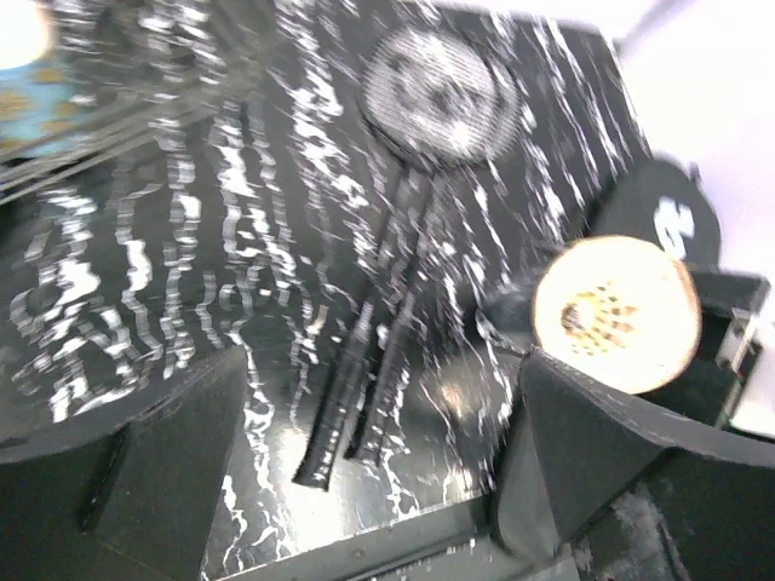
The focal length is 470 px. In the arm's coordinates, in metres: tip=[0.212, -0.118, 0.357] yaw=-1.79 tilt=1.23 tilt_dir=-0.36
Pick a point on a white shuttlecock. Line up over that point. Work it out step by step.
White shuttlecock: pixel (618, 314)
Where the gripper would land: (258, 424)
Gap right in the picture ≈ 0.116 m
Gap up in the picture ≈ 0.031 m
Picture right, in the arm's axes = (cos(yaw), sin(yaw)) = (cos(-1.79), sin(-1.79)) = (-0.217, -0.976)
Picture up, in the arm's axes = (-sin(yaw), cos(yaw)) = (0.976, -0.217)
Move = gap right · picture right + gap up · picture up = 0.116 · (-0.217, -0.976) + 0.031 · (0.976, -0.217) = (0.005, -0.120) m
Target = tip + move = (0.212, -0.118) + (0.005, -0.120) = (0.217, -0.238) m
Distance to move = √(0.005² + (-0.120)²) = 0.120 m
Already lined up (within 0.02 m)? 0.120 ≥ 0.02, so no
